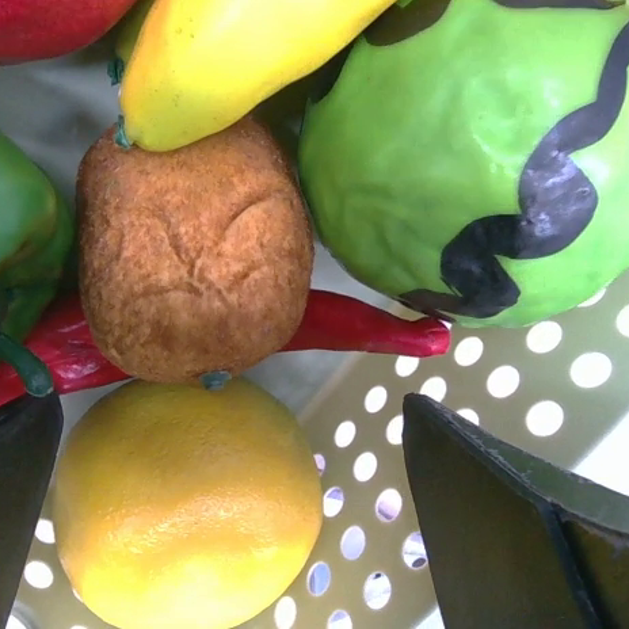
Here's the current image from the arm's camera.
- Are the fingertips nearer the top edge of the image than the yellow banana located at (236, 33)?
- No.
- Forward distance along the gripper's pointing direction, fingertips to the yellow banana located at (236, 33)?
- 0.016 m in the pointing direction.
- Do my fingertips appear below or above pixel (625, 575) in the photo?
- The fingertips appear above pixel (625, 575) in the photo.
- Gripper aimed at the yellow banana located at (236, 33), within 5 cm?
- No.
